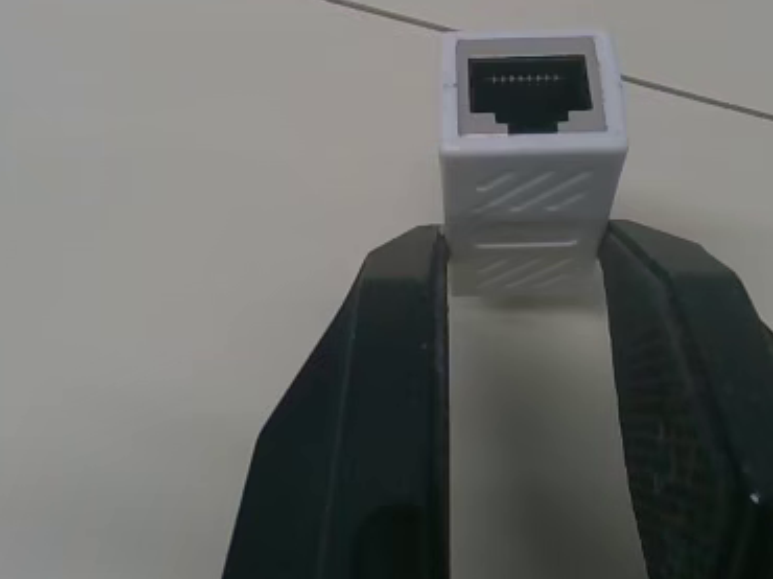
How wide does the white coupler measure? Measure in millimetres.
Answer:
20 millimetres
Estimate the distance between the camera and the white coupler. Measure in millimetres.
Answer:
91 millimetres
